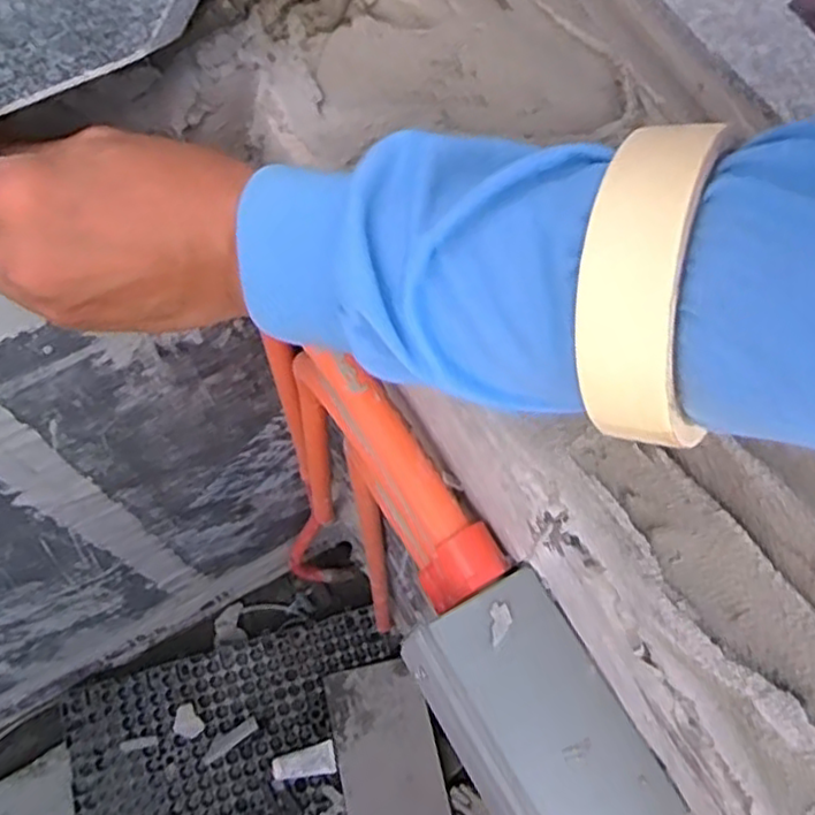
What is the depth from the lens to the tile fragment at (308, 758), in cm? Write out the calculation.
Edges: (271, 767), (335, 756)
Actual size across the line of sight ≈ 9.7 cm
Apparent size = √((335 - 271)² + (767 - 756)²) = 65 px
Focal length ≈ 770 px
Depth = focal length × actual size / apparent size = 770 × 9.7 / 65 = 114.9 cm
